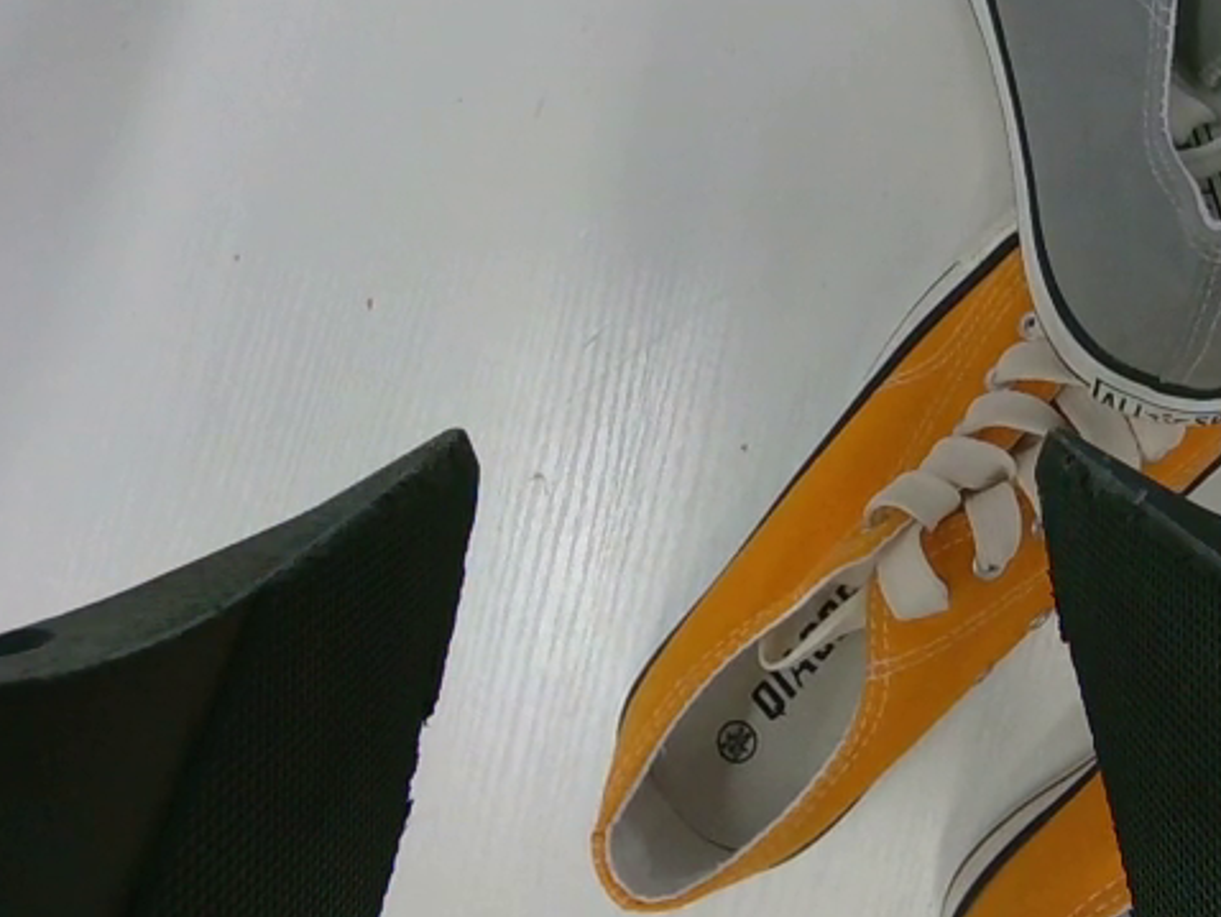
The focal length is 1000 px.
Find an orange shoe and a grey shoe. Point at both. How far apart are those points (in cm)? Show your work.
Orange shoe: pixel (890, 578), depth ~ 22.4 cm
Grey shoe: pixel (1158, 16), depth ~ 21.3 cm
Offset in the image plane ~ 13.5 cm
Depth offset = 22.4 - 21.3 = 1.1 cm
Distance = sqrt(offset in the image plane**2 + depth offset**2) = sqrt(13.5**2 + 1.1**2) = 13.5 cm
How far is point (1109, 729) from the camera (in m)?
0.12
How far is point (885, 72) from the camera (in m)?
0.31
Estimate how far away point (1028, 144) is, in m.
0.24
